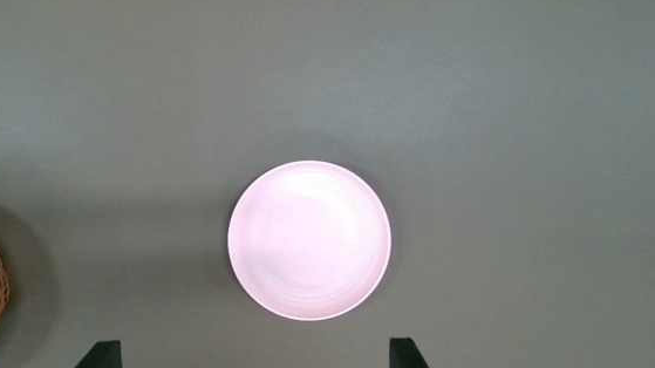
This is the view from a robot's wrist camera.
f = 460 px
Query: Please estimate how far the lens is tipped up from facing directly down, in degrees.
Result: 6
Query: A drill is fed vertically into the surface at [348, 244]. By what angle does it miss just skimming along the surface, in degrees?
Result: 87
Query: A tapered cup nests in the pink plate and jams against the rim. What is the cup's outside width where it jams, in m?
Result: 0.18
